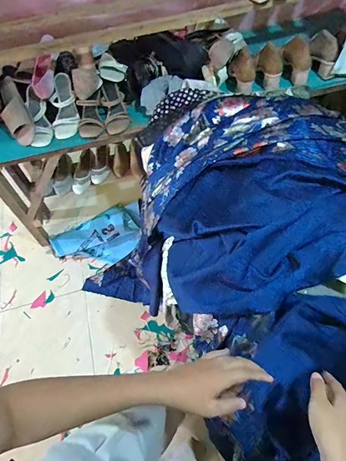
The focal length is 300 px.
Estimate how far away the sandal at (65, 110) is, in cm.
103.8
